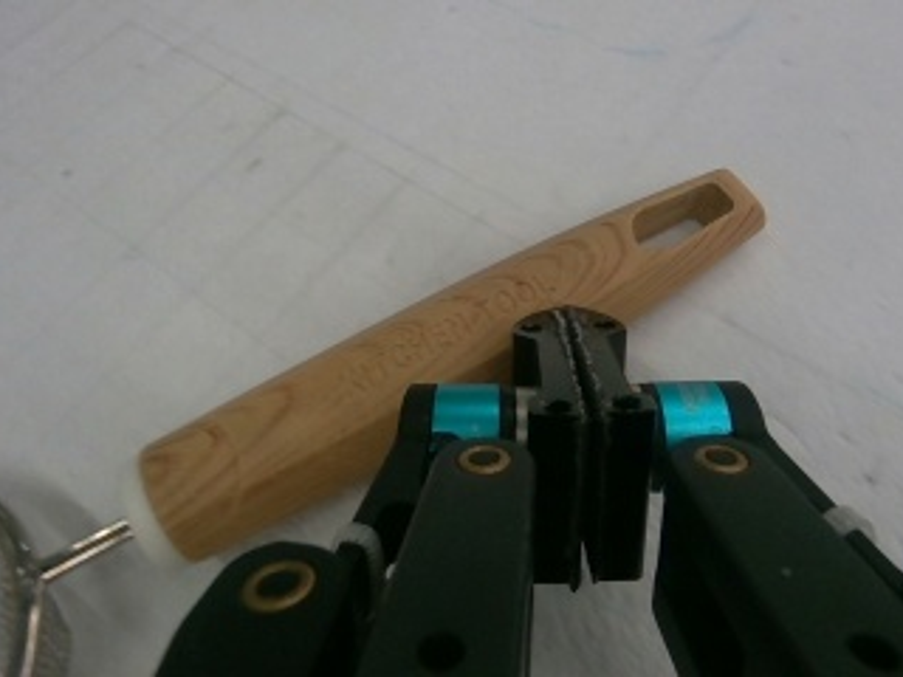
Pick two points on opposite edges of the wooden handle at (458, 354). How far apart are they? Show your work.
Actual size ≈ 12.4 cm
Edges: (152, 515), (754, 199)
Size in pixels = √((754 - 152)² + (515 - 199)²) = 680 px
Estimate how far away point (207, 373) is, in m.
0.120
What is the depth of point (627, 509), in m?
0.075
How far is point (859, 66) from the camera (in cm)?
14.7
